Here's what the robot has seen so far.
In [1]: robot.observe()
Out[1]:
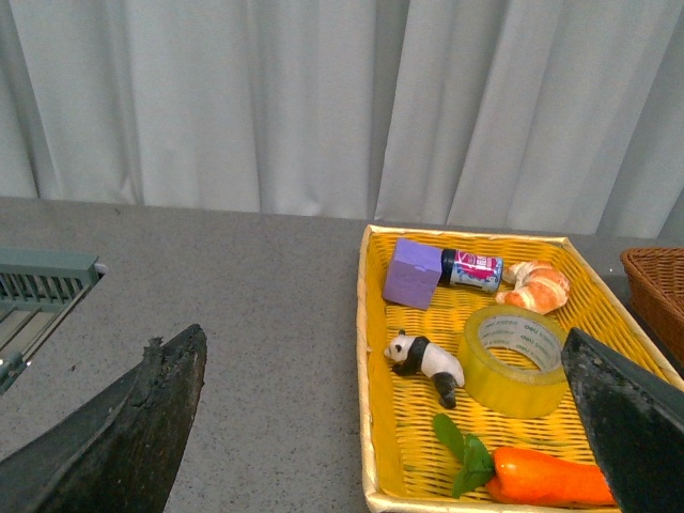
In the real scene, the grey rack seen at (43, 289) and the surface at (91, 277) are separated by 3.3 inches, point to point.
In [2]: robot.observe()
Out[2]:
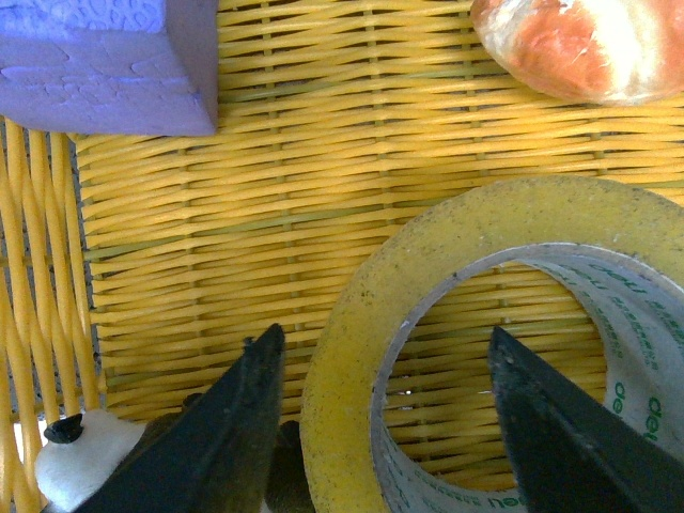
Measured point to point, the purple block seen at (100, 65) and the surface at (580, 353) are 6.2 inches apart.
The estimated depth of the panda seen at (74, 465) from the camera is 4.0 inches.
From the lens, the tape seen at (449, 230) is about 3.7 inches away.
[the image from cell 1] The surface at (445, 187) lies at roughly 28.2 inches from the camera.
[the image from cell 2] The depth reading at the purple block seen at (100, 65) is 3.7 inches.
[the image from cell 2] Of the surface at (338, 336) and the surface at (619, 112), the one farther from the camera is the surface at (619, 112).
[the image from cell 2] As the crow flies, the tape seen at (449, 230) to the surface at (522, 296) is 2.5 inches.
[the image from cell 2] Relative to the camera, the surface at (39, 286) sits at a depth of 5.1 inches.
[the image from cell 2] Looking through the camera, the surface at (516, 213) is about 3.6 inches away.
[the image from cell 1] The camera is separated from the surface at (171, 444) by 3.3 inches.
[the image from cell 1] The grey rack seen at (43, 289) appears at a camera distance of 23.6 inches.
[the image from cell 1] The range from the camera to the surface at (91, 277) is 22.9 inches.
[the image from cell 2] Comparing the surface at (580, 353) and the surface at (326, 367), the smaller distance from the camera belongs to the surface at (326, 367).
